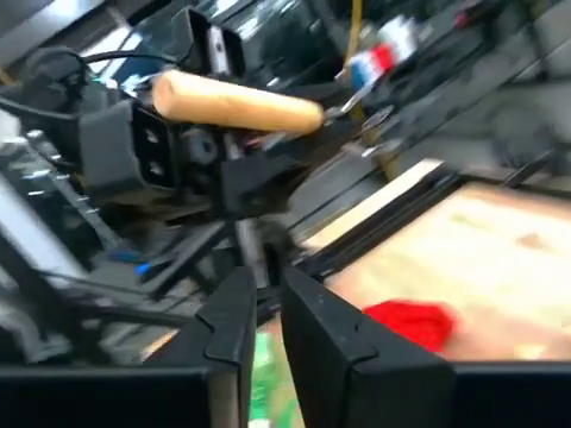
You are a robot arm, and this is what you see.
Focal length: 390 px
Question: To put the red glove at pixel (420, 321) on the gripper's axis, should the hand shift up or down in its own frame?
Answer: down

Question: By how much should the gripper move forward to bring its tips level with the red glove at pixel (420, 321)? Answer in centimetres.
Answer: about 27.7 centimetres

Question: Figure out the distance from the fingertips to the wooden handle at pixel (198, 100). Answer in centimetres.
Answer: about 8.2 centimetres

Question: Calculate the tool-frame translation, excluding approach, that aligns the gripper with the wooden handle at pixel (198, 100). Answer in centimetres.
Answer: left 2.6 centimetres, up 4.4 centimetres

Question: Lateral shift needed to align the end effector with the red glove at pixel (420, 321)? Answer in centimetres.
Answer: right 20.3 centimetres

